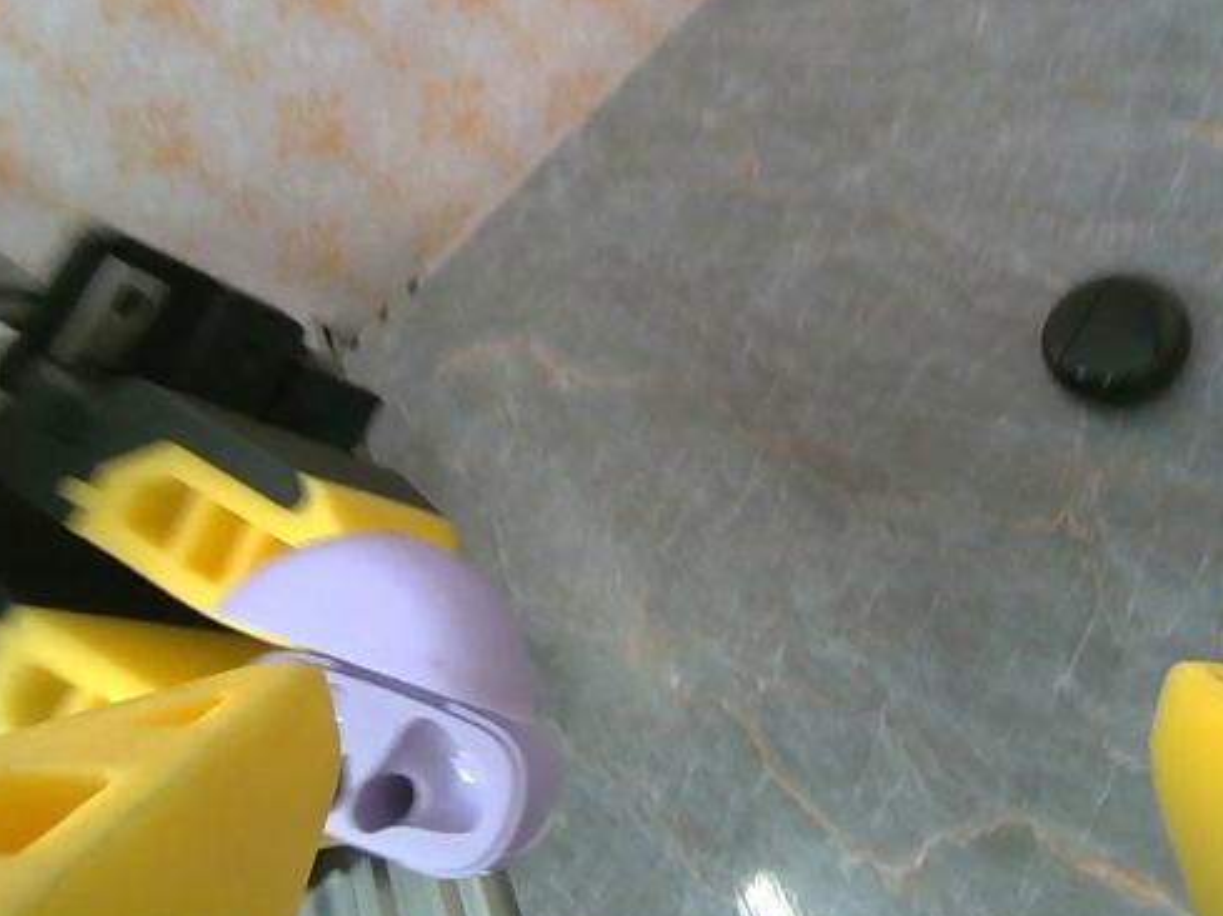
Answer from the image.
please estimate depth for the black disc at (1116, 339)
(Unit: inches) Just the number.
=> 12.9
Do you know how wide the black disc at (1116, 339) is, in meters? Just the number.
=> 0.048
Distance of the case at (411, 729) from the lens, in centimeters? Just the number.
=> 12.4
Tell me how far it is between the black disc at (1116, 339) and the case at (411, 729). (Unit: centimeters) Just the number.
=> 26.8
